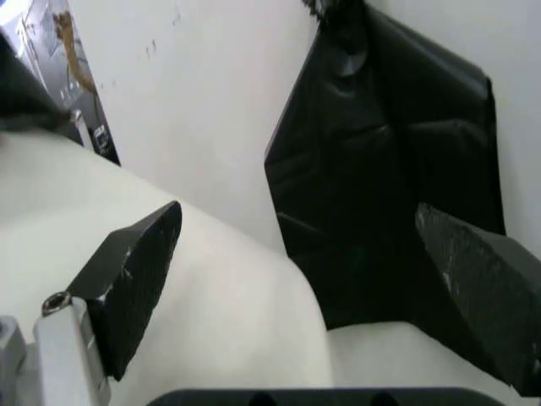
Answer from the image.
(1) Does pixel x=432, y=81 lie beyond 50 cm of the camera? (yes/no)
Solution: no
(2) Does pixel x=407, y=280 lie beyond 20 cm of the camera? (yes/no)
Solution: yes
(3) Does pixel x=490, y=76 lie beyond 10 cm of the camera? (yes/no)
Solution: yes
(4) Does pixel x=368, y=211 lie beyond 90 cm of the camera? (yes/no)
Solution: no
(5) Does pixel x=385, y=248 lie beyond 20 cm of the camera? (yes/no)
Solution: yes
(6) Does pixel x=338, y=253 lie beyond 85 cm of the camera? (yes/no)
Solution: no
